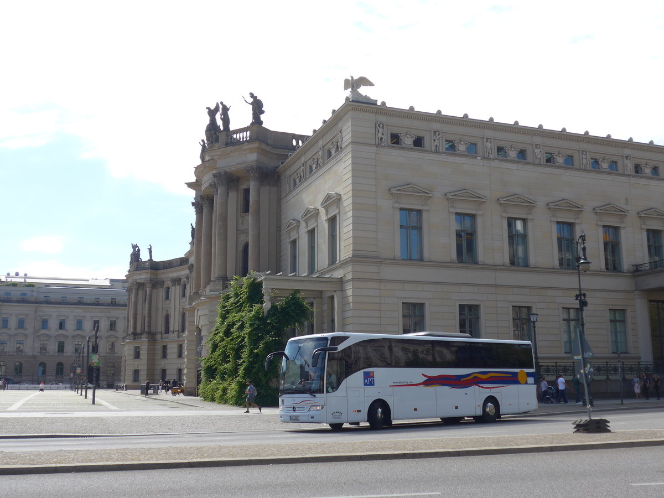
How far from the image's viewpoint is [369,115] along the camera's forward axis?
4331 cm

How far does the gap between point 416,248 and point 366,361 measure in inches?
725

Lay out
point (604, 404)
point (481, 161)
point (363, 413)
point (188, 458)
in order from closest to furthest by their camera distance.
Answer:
point (188, 458) → point (363, 413) → point (604, 404) → point (481, 161)

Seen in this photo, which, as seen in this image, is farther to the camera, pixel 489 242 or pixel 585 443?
pixel 489 242

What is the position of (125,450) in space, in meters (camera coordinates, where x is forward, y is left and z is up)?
(16.56, 4.77, -4.65)

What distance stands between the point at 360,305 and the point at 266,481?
2926 centimetres

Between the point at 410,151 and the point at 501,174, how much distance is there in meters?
6.49

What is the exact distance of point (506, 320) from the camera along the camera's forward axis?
4456 centimetres

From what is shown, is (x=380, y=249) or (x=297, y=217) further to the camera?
(x=297, y=217)

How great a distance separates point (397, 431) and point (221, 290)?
34.6 metres

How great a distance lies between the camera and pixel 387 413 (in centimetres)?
2617

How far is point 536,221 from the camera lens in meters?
46.6

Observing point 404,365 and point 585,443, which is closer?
point 585,443

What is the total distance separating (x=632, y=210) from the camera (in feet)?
162

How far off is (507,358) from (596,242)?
21564 mm

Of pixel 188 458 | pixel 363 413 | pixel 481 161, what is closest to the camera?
pixel 188 458

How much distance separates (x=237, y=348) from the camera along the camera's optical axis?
4622 cm

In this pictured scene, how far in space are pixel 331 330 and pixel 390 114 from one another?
13924 millimetres

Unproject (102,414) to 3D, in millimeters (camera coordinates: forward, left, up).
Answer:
(37562, 12036, -8668)

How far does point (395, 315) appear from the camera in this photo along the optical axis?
42031mm

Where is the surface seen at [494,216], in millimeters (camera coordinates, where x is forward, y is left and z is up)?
(45500, -10359, 2093)

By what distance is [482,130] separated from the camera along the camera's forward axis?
4591cm

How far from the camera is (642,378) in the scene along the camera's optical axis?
1785 inches
